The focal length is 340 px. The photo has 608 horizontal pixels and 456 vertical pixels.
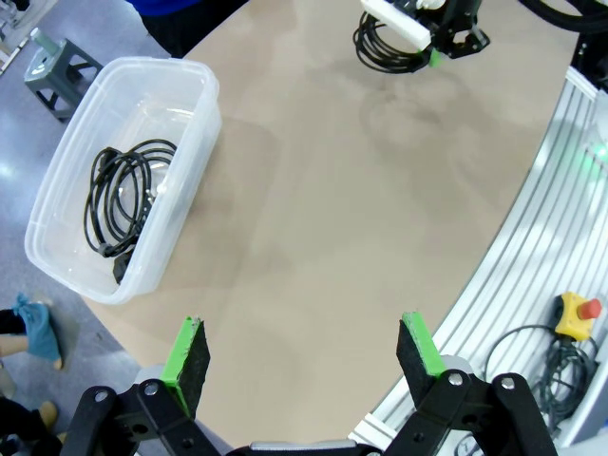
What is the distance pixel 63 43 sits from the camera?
1.249 m

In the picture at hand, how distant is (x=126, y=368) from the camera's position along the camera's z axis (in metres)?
1.326

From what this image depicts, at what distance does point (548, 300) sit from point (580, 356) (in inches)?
5.89

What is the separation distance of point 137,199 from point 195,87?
0.593 feet

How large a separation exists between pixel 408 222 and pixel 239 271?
0.794ft

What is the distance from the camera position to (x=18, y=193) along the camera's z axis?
1.576m

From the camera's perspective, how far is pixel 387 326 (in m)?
0.436

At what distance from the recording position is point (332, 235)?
0.465 metres

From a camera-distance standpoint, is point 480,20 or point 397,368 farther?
point 480,20

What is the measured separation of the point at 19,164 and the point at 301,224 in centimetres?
217.6

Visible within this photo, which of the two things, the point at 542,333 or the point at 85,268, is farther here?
the point at 542,333

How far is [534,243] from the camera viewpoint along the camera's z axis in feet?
1.910

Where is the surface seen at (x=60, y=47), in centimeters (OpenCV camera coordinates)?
(-122.9, -94.7, 124.0)

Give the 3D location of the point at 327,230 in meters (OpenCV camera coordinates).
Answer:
(0.033, -0.005, 0.467)

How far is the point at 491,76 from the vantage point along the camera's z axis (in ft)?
1.647

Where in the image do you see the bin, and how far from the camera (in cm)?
(204,85), 40.6 cm

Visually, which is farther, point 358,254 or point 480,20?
point 480,20

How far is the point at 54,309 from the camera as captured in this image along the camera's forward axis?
4.626 feet
